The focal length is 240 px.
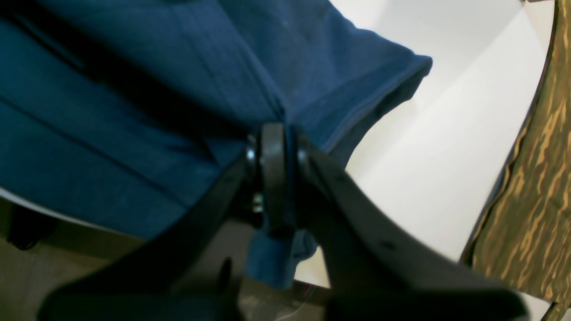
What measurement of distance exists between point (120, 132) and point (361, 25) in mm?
179

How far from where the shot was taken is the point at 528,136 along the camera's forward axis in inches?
11.86

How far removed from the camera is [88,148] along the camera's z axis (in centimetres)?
12.4

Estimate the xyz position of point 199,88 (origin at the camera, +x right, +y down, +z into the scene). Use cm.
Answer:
(-4.1, -3.5, 11.7)

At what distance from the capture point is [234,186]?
0.266ft

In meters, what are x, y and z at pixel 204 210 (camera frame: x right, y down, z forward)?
(-0.024, 0.014, 0.070)

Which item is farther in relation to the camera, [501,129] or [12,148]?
[501,129]

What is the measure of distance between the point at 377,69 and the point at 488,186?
22.8 centimetres

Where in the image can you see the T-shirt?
(134, 89)

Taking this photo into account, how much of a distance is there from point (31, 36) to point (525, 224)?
0.519 meters

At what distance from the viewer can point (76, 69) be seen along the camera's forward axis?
0.382 feet

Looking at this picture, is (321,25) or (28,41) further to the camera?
(321,25)

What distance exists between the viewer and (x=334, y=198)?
74 millimetres

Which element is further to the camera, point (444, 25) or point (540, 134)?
point (540, 134)

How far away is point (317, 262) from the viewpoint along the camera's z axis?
21.6 cm

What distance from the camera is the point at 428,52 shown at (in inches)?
8.64

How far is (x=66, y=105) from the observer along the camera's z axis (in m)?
0.117

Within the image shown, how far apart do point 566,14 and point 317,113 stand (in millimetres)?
366
